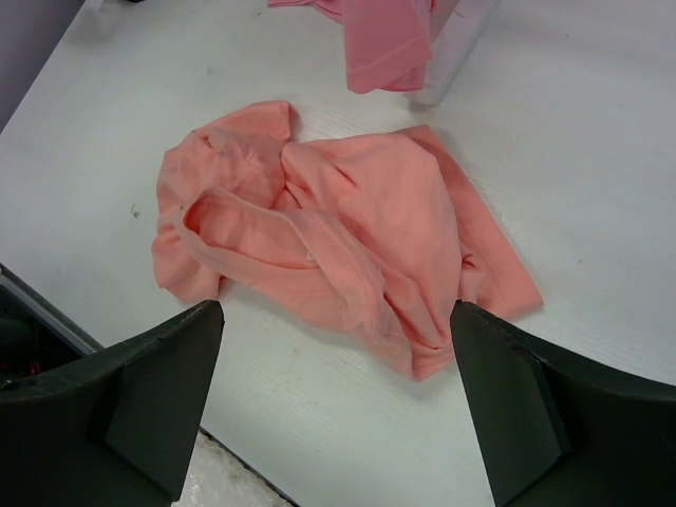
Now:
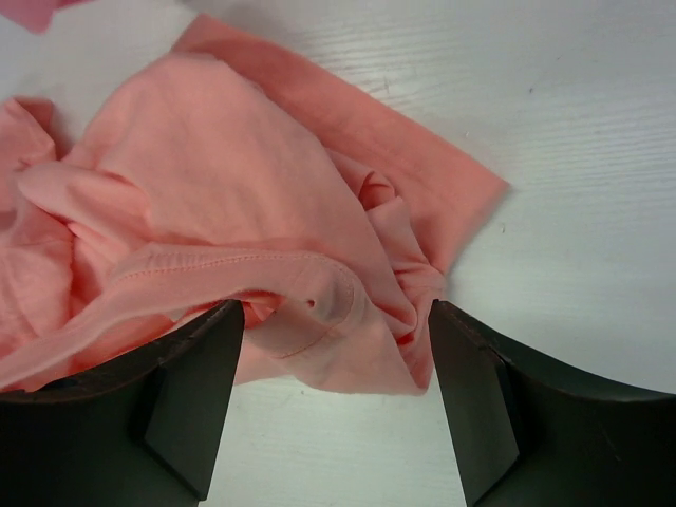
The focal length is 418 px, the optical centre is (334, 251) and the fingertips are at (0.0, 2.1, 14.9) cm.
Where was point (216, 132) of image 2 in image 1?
[411, 183]
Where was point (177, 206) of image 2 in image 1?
[370, 203]
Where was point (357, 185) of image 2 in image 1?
[458, 255]
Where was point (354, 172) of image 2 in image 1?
[461, 248]
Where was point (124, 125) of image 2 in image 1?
[358, 151]
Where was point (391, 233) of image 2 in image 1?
[465, 289]
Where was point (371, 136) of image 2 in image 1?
[479, 237]
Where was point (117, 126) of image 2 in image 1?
[351, 150]
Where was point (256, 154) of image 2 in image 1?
[425, 205]
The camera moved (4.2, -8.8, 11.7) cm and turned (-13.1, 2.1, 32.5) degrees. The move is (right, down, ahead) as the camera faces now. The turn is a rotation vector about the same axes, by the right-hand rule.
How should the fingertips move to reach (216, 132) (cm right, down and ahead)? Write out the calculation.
In image 1: (411, 183)
Lens distortion: small
Corrected for the turn = (411, 183) rotated by (13.1, -2.1, -32.5) degrees = (322, 55)
Shift in x = 322 - 216 = 106 px
Pixels from centre = 322 - 334 = -12 px
Depth = (focal length * move right - pixels from centre * move ahead) / shift = (418 * 4.2 - (-12) * 11.7) / 106 = (1755.6 - (-140.4)) / 106 = 1896 / 106 = 17.9 cm
Right of the camera = (x - centre x) * depth / focal length = (216 - 334) * 17.9 / 418 = -5.1 cm
Down from the camera = (y - centre y) * depth / focal length = (132 - 251) * 17.9 / 418 = -5.1 cm
Offset = (right, down, depth) - fingertips = (-5.1, -5.1, 17.9) - (0.0, 2.1, 14.9) = (-5.1, -7.2, 3.0) cm
Between the fingers? no
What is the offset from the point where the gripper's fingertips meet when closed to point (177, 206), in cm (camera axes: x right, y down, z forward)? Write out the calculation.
In image 1: (370, 203)
Lens distortion: small
Corrected for the turn = (370, 203) rotated by (13.1, -2.1, -32.5) degrees = (296, 99)
Shift in x = 296 - 177 = 119 px
Pixels from centre = 296 - 334 = -38 px
Depth = (focal length * move right - pixels from centre * move ahead) / shift = (418 * 4.2 - (-38) * 11.7) / 119 = (1755.6 - (-444.6)) / 119 = 2200.2 / 119 = 18.5 cm
Right of the camera = (x - centre x) * depth / focal length = (177 - 334) * 18.5 / 418 = -6.9 cm
Down from the camera = (y - centre y) * depth / focal length = (206 - 251) * 18.5 / 418 = -2.0 cm
Offset = (right, down, depth) - fingertips = (-6.9, -2.0, 18.5) - (0.0, 2.1, 14.9) = (-6.9, -4.1, 3.6) cm
Between the fingers? no
